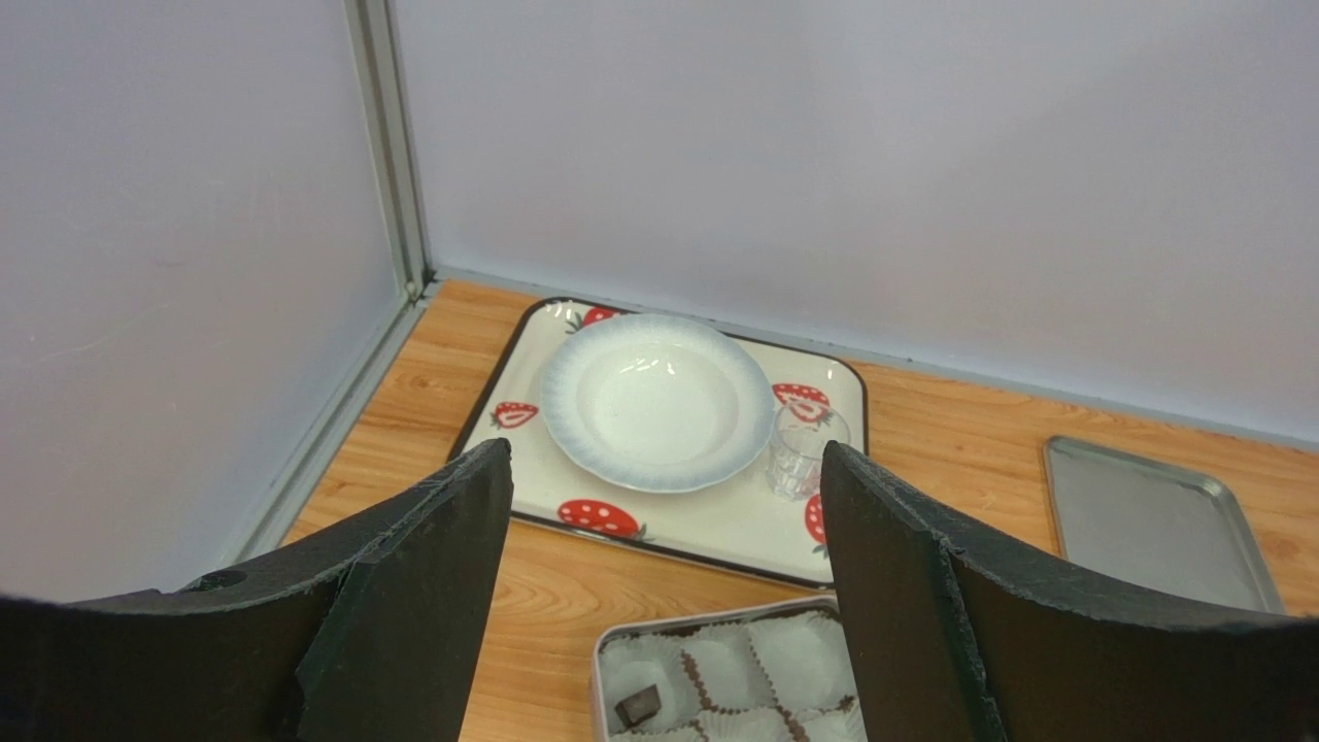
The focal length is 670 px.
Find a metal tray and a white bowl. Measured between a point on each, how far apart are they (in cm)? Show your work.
Metal tray: at (1147, 513), depth ≈ 62.8 cm
White bowl: at (656, 398), depth ≈ 62.6 cm
Offset in the image plane ≈ 47.8 cm
Depth offset = 62.8 - 62.6 = 0.2 cm
Distance = √(offset in the image plane² + depth offset²) = √(47.8² + 0.2²) = 47.8 cm
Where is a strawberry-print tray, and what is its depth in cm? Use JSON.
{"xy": [730, 527], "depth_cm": 55.6}
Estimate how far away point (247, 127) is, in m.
0.465
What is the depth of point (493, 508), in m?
0.131
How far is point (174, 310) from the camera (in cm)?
43.0
